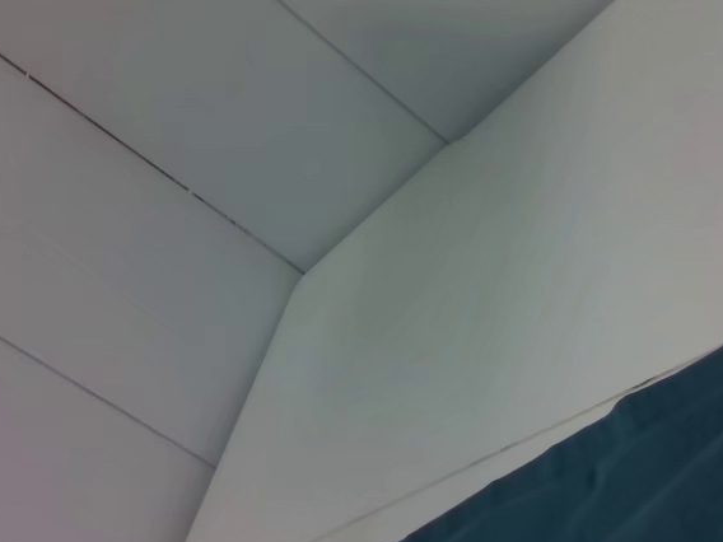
pixel <699, 342> camera range: 17.2in
the blue shirt at <640, 495> camera distance: 15.8in
pixel <47, 216> distance from viewpoint: 44.7in
pixel <486, 6> depth estimate: 38.1in
range to pixel <329, 238>: 52.2in
which farther pixel <126, 367> or pixel <545, 388>: pixel <126, 367>
pixel <110, 465> distance to camera: 40.8in
